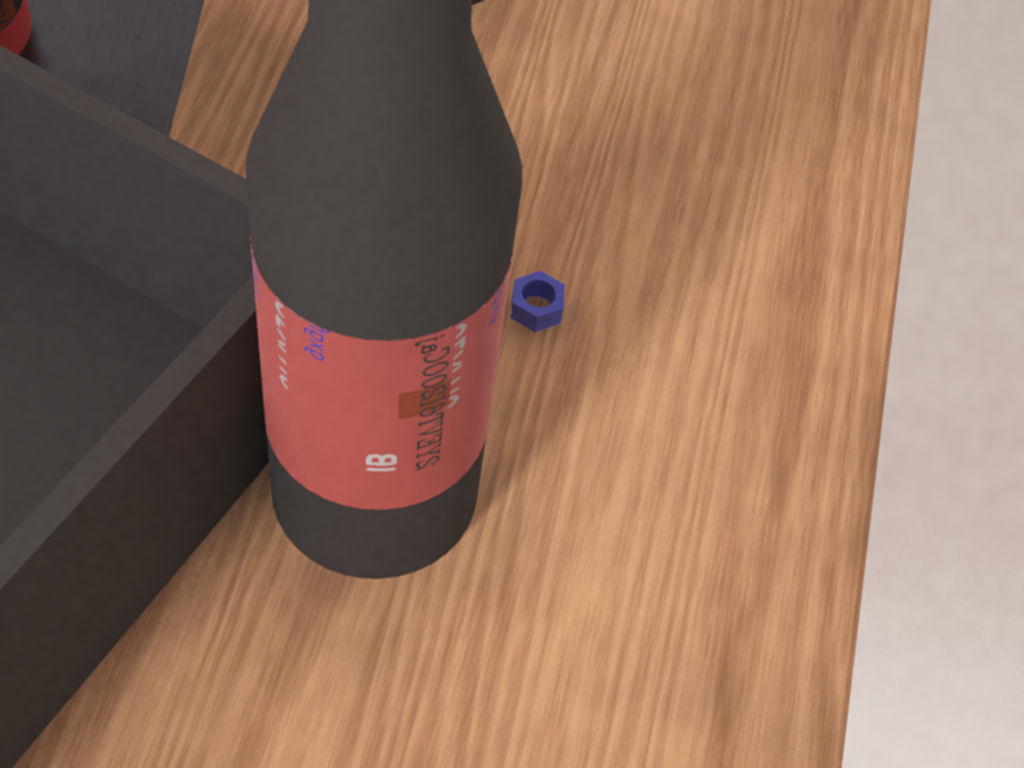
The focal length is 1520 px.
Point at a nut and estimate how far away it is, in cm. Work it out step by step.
Location: (539, 289)
Edge pixels: (535, 331), (539, 271)
Apparent span = sqrt((539 - 535)^2 + (331 - 271)^2) = 60 px
Actual span ≈ 2.0 cm
Distance = focal length * actual span / apparent span = 1520 * 2.0 / 60 = 50.7 cm
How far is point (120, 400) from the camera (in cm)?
45.0
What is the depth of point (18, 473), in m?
0.433
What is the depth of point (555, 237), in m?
0.503
